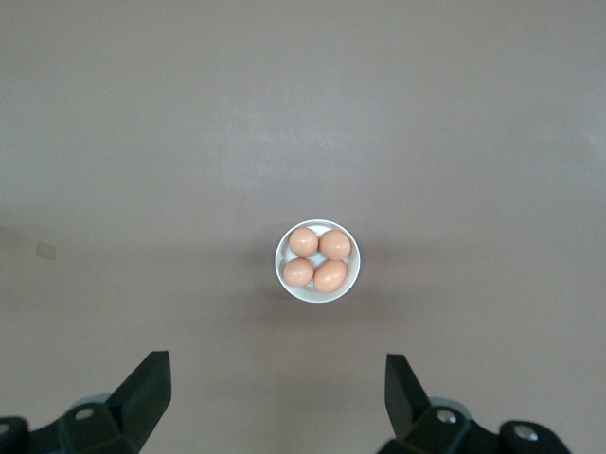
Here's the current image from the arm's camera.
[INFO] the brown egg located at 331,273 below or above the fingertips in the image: above
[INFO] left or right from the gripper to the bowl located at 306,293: right
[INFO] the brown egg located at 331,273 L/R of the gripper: right
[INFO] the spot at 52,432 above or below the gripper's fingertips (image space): below
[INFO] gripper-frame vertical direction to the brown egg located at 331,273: down
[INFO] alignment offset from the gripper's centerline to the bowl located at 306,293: right: 1.5 cm, down: 7.6 cm
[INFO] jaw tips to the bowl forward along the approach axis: 35.9 cm
